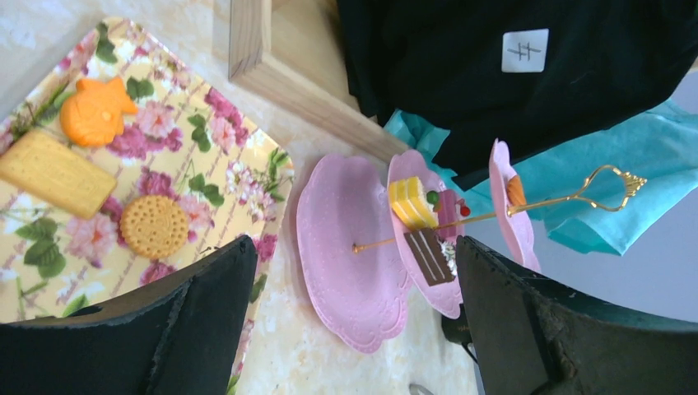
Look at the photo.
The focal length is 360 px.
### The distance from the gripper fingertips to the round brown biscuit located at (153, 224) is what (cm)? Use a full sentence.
From the fingertips, the distance to the round brown biscuit located at (153, 224) comes to 18.3 cm.

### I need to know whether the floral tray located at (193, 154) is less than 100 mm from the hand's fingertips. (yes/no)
No.

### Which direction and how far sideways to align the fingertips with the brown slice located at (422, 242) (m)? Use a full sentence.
Laterally, the brown slice located at (422, 242) lies away from the gripper tips by 0.072 m right.

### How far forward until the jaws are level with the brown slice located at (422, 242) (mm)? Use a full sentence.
Along the gripper's pointing direction, the brown slice located at (422, 242) lies ahead of the fingertips by 128 mm.

